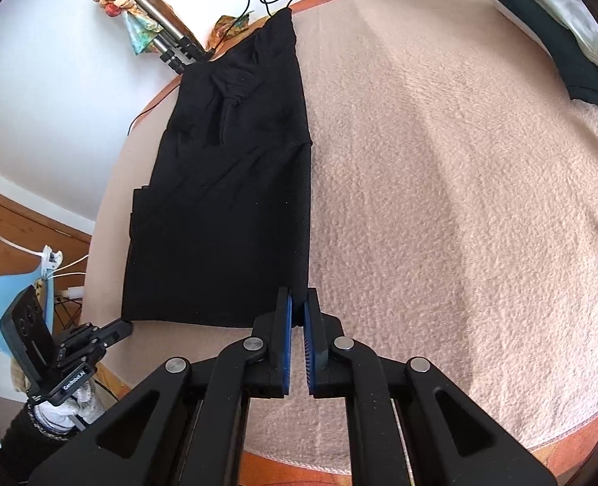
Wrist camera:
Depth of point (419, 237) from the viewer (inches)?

4.7 inches

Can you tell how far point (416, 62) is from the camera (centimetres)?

14.7 centimetres

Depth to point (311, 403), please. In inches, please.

4.6 inches

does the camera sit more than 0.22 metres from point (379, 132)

nope

